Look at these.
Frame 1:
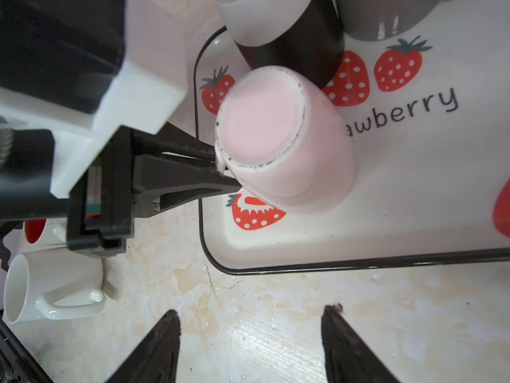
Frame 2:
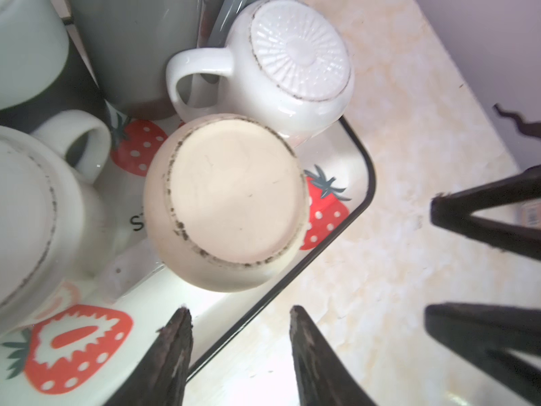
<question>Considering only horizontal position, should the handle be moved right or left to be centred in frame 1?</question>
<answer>Right</answer>
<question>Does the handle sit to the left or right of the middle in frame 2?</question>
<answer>Left</answer>
